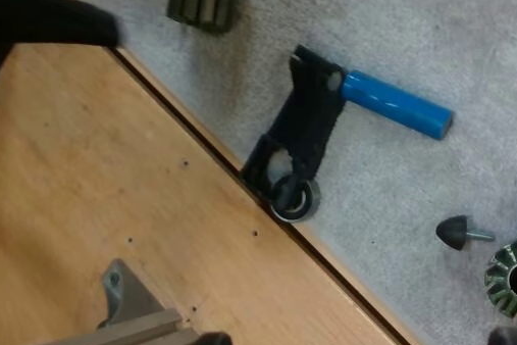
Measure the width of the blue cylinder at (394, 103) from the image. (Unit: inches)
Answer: 0.7
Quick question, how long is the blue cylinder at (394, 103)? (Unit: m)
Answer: 0.066
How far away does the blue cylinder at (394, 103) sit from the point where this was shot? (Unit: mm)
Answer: 351
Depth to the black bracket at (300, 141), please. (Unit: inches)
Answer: 14.8
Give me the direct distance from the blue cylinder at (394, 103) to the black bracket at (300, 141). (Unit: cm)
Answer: 6.2
